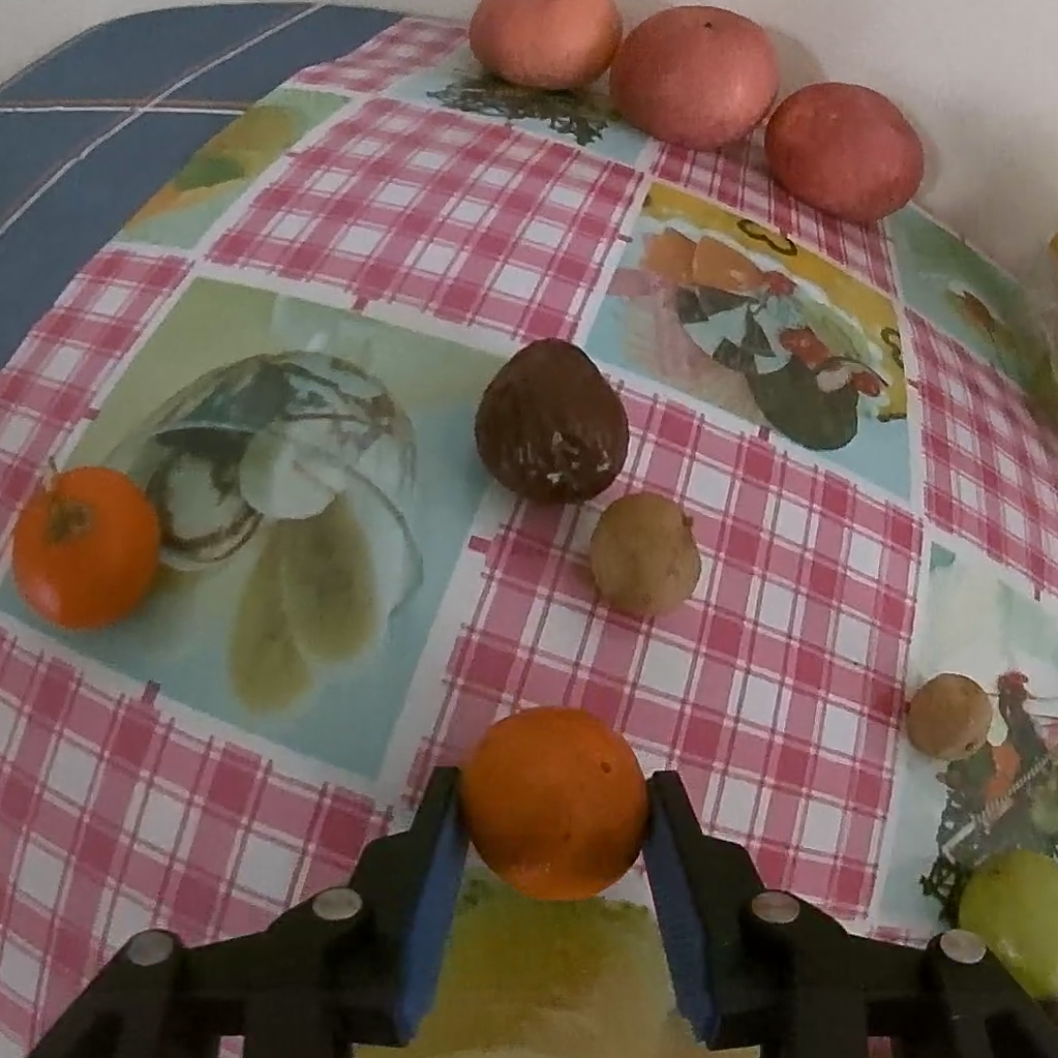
| width of the small orange near column 550, row 784 in scene (mm) | 33 |
| grip width for the small brown fruit near column 642, row 550 (mm) | 23 |
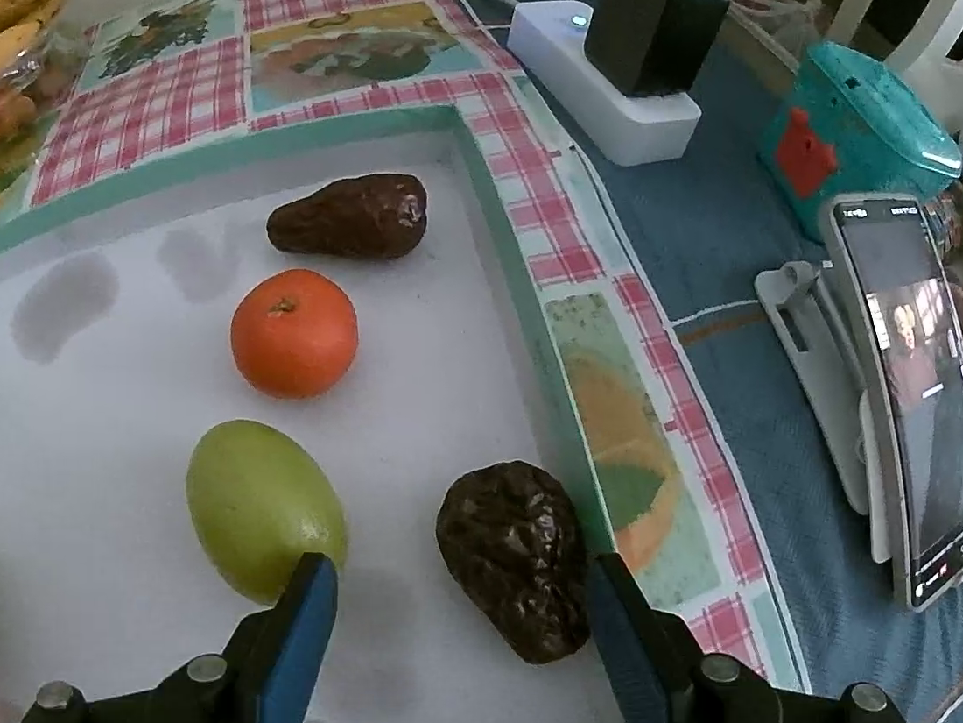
| width of the wrinkled dark brown avocado near column 509, row 527 in scene (mm) | 34 |
